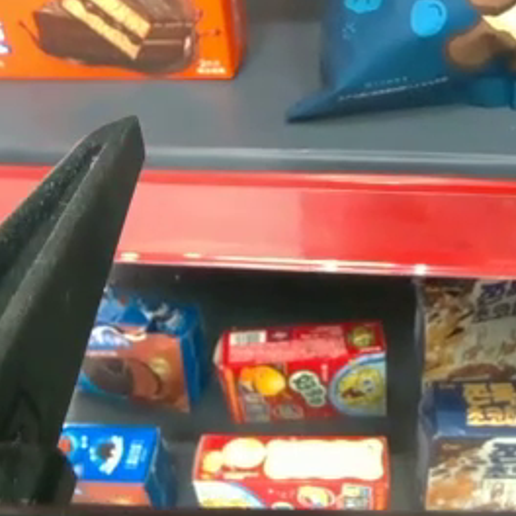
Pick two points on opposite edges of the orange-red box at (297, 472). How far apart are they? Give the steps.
Real size ~ 15.5 cm
Opposite edges: (194, 471), (388, 474)
Apparent size = sqrt((388 - 194)**2 + (474 - 471)**2) = 194 px
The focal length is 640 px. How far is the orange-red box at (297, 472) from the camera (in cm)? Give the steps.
Depth = focal length * real size / apparent size = 640 * 15.5 / 194 = 51.1 cm
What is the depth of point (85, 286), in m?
0.10
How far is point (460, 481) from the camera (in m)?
0.49
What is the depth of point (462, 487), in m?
0.50
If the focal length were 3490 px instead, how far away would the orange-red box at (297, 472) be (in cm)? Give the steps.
Depth = focal length * real size / apparent size = 3490 * 15.5 / 194 = 278.8 cm
